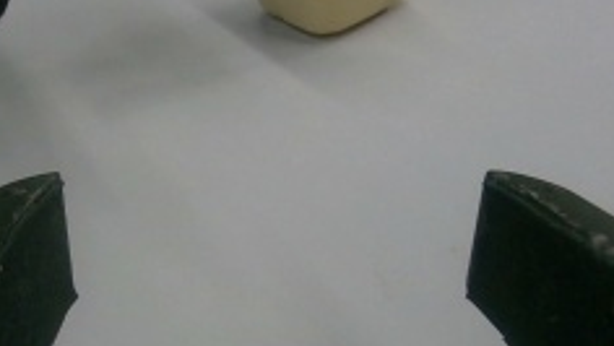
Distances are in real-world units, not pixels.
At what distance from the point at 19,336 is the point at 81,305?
166 millimetres

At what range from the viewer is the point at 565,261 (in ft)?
0.282

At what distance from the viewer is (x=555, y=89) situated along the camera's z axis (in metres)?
0.314

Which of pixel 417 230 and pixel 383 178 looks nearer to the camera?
pixel 417 230

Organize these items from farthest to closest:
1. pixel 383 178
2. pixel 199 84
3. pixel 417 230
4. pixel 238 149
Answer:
pixel 199 84
pixel 238 149
pixel 383 178
pixel 417 230

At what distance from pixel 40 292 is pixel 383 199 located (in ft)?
0.639

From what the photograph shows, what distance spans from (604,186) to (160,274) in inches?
7.62

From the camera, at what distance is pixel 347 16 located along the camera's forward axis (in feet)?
1.218

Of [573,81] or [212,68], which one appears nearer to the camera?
[573,81]

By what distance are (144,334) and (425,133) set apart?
0.554 feet

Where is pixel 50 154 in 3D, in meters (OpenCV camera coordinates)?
(-0.148, -0.011, 0.314)

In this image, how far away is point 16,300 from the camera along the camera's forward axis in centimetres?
7.5

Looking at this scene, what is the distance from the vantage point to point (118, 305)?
227mm

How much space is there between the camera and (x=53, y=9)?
1.538ft

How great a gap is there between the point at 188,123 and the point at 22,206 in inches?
9.64

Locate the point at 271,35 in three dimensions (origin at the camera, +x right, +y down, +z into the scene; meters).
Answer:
(-0.025, -0.093, 0.394)

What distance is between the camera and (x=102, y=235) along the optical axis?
0.260m

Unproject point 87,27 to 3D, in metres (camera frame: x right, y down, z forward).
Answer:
(-0.173, -0.115, 0.436)

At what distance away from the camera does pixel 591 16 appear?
0.368 meters

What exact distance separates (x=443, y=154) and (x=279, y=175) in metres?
0.079

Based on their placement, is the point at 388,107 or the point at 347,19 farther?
the point at 347,19

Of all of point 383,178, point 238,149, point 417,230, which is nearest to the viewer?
point 417,230

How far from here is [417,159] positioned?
282mm
